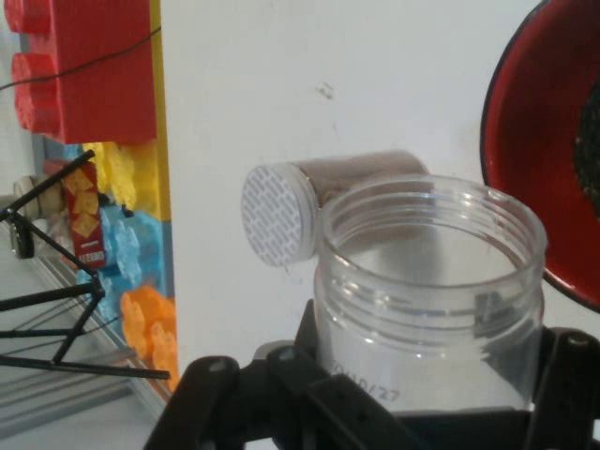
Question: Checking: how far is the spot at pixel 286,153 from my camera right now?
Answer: About 20.2 in.

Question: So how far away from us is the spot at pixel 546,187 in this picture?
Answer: About 11.5 in from the camera.

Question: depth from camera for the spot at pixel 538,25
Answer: Roughly 10.4 in from the viewpoint.

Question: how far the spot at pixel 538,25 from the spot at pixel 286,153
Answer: Close to 11.0 in.

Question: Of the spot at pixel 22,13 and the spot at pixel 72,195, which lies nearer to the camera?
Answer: The spot at pixel 22,13, it seems.

